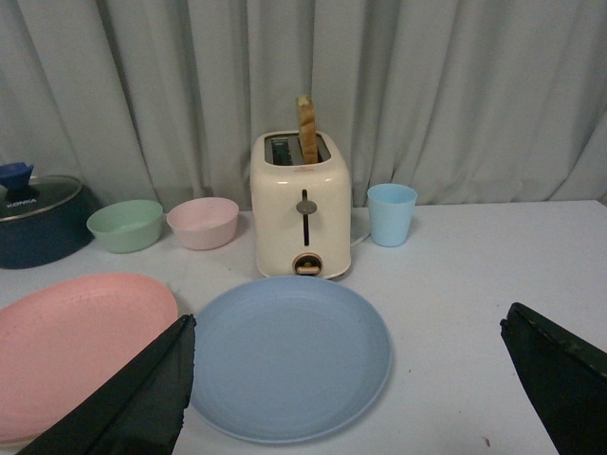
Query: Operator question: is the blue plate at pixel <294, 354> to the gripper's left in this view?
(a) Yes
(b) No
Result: a
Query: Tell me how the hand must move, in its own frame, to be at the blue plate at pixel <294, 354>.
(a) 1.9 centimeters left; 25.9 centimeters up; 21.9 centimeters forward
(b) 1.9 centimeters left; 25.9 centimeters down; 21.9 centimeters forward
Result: b
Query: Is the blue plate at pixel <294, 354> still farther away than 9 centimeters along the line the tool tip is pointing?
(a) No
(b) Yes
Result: b
